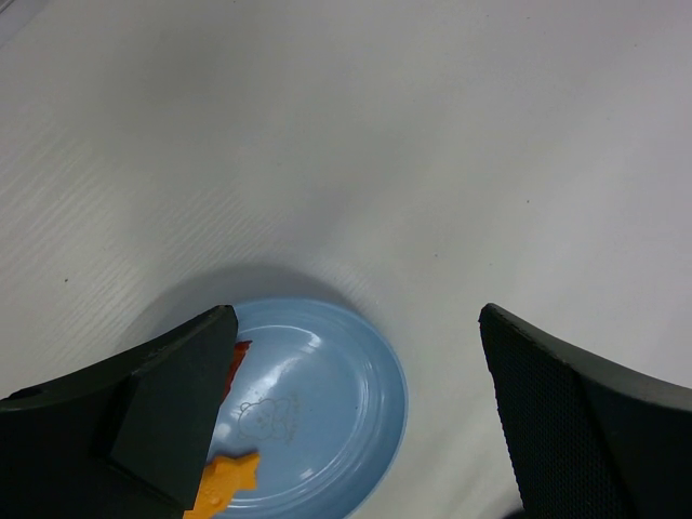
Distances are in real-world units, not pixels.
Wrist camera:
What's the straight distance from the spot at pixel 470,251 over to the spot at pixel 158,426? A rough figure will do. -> Roughly 28 cm
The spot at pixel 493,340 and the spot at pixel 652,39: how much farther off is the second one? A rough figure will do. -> Roughly 21 cm
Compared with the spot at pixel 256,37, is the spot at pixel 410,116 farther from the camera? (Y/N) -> Y
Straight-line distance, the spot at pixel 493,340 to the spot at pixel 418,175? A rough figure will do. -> Roughly 19 cm
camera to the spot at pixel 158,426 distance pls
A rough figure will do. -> Roughly 10 cm
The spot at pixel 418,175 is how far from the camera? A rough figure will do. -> Roughly 30 cm
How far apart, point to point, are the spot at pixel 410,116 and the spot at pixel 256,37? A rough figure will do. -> Roughly 11 cm
